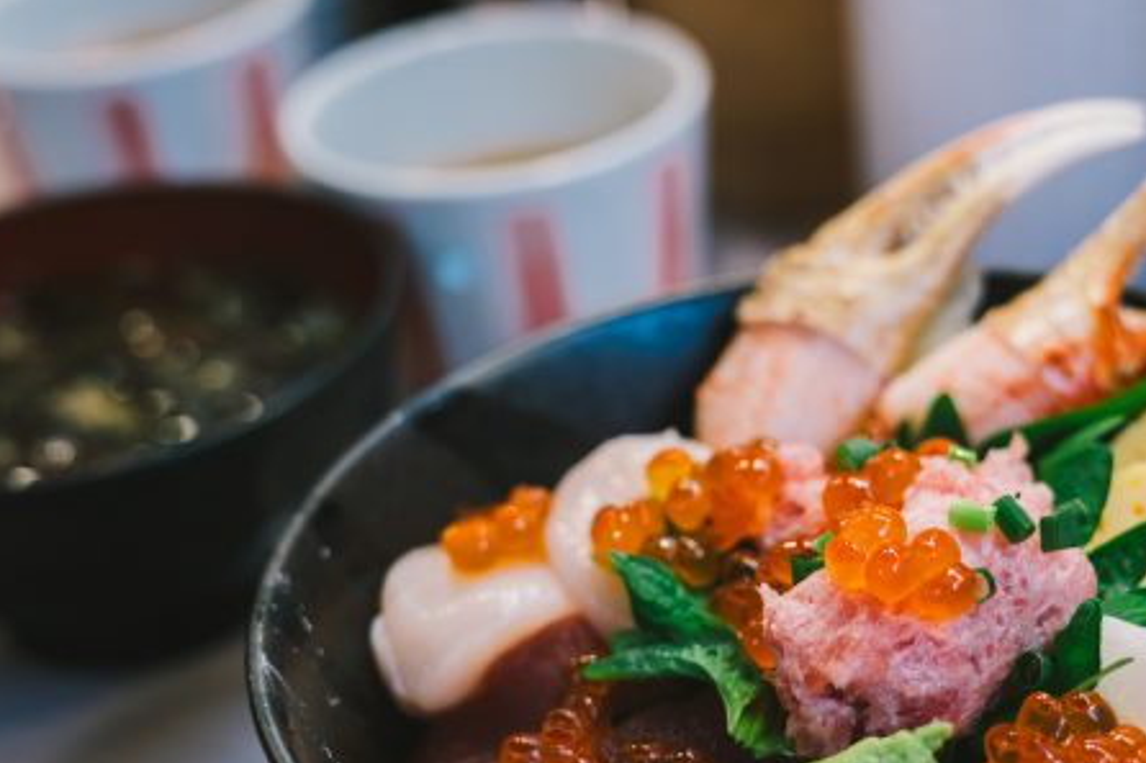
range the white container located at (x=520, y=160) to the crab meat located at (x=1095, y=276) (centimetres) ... 17
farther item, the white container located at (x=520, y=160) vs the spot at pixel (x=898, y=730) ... white container located at (x=520, y=160)
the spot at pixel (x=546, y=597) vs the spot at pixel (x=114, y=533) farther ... spot at pixel (x=114, y=533)
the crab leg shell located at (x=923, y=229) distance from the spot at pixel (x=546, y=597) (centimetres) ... 9
